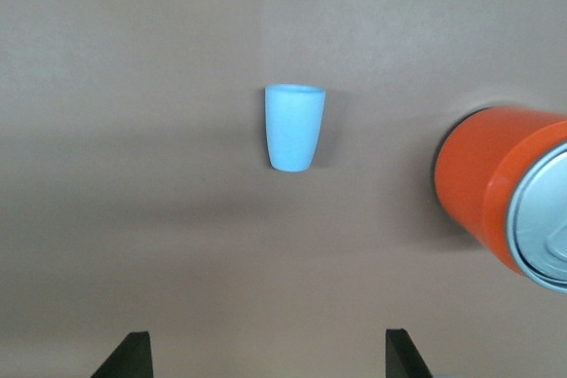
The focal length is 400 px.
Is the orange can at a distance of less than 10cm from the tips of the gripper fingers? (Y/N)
N.
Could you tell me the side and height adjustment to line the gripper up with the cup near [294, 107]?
1.3cm right and 12.5cm up.
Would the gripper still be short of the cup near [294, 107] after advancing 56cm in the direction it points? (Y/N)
N.
